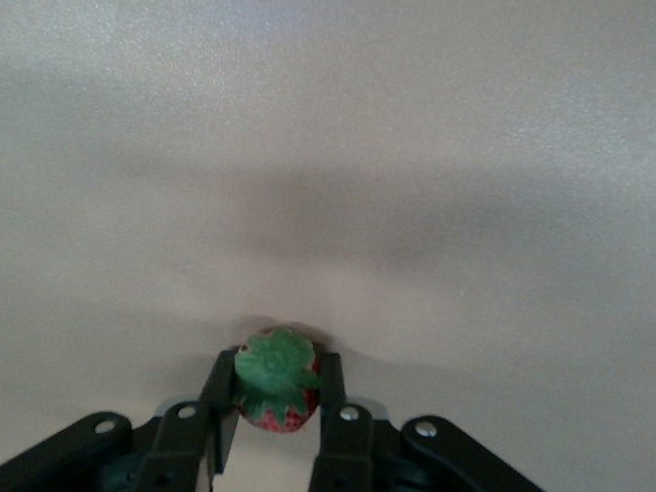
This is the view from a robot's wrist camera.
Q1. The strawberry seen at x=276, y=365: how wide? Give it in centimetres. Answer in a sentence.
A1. The strawberry seen at x=276, y=365 measures 2.6 cm across.

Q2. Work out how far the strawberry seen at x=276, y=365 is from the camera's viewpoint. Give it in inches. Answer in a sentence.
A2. From where the picture was taken, the strawberry seen at x=276, y=365 is about 5.4 in away.

